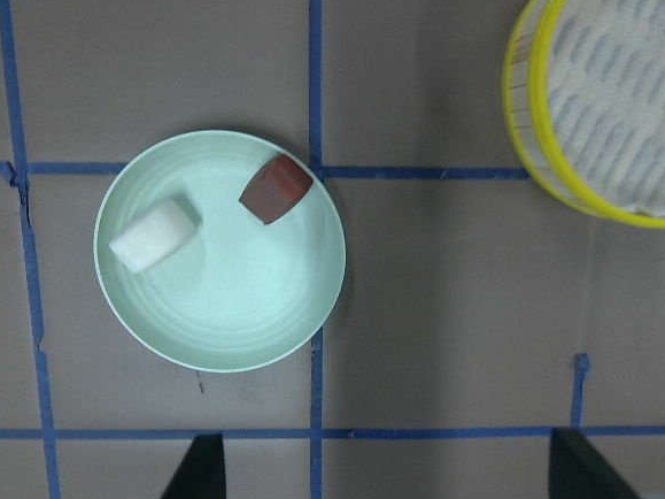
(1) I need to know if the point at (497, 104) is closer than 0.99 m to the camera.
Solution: yep
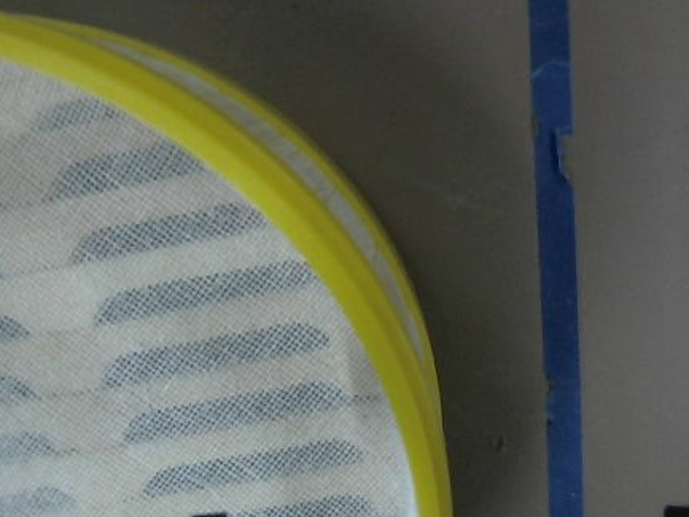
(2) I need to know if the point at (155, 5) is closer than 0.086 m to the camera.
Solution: nope
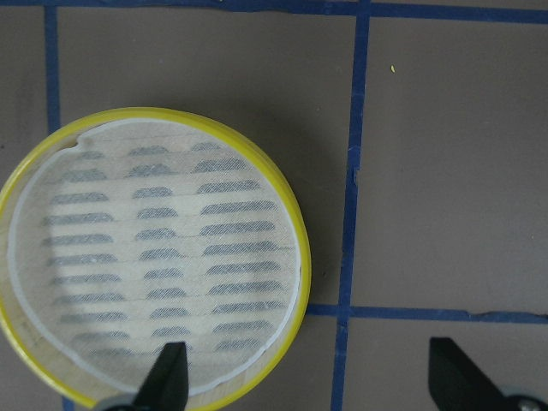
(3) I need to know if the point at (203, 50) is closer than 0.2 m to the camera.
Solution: nope
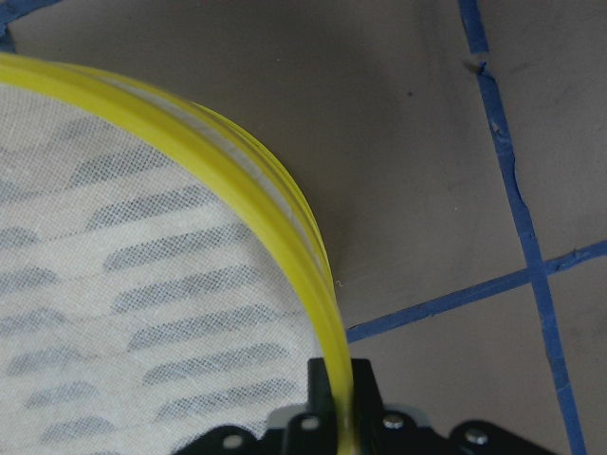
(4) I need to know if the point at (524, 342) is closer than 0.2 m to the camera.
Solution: nope
